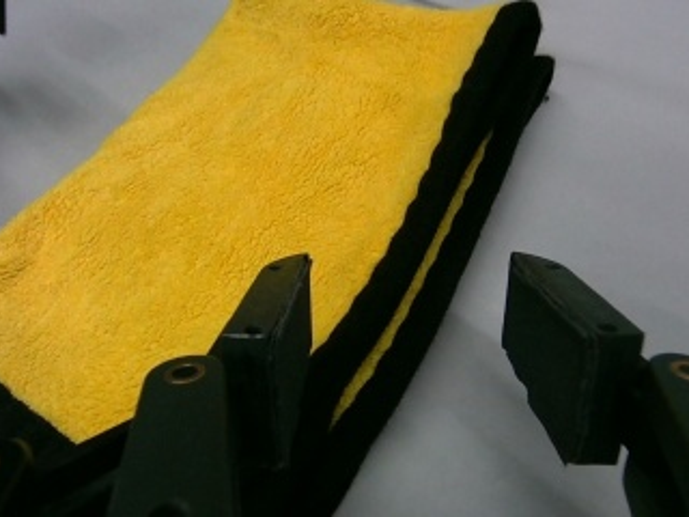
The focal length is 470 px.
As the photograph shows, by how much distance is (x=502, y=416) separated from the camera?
119 mm

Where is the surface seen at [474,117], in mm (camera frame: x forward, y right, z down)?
(163, 46, -50)

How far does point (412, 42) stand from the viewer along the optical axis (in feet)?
0.641

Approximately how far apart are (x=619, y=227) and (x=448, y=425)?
0.080m

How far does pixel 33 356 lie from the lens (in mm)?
165

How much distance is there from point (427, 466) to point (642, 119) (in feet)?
0.449

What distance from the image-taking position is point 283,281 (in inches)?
3.60

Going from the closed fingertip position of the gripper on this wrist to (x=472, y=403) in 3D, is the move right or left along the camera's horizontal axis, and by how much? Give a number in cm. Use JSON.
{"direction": "right", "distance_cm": 1.9}

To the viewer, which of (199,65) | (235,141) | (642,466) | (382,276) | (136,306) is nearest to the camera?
(642,466)

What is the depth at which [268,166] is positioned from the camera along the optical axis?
0.606ft

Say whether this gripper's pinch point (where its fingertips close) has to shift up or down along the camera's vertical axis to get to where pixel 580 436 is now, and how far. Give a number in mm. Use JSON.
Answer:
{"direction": "down", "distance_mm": 21}

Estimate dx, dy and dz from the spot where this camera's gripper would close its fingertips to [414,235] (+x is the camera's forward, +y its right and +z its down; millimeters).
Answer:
(36, 7, -14)

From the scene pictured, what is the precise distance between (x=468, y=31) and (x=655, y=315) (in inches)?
5.12

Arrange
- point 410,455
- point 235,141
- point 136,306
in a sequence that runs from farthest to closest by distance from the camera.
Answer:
point 235,141 > point 136,306 > point 410,455

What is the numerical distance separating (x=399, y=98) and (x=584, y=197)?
8.1 centimetres

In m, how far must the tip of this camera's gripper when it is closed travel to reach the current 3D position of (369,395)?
0.030

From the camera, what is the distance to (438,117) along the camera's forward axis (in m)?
0.173

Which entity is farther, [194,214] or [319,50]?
[319,50]

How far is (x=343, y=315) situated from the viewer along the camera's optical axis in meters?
0.130

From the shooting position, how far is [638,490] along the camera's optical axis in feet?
0.209

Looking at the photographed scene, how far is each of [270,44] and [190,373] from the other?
19.3 centimetres

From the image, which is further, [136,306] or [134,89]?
[134,89]

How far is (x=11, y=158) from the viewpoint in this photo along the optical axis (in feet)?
0.762

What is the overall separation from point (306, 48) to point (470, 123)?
0.307ft

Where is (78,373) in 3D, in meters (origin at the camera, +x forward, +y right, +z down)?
(0.156, -0.086, 0.037)

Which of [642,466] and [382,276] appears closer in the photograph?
[642,466]

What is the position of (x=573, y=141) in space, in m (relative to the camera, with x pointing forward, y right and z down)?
(0.159, 0.080, -0.041)
